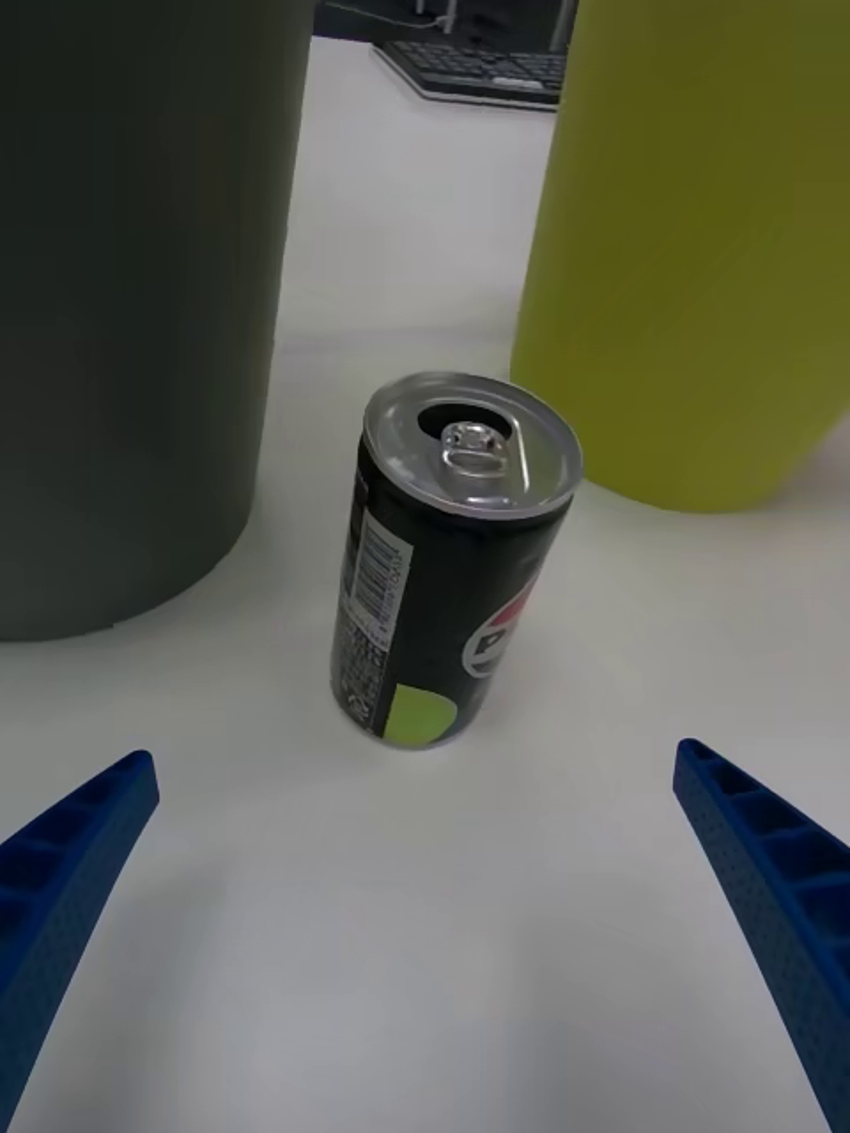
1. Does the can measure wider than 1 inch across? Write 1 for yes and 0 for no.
1
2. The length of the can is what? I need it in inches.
4.4 inches.
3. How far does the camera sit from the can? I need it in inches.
6.1 inches.
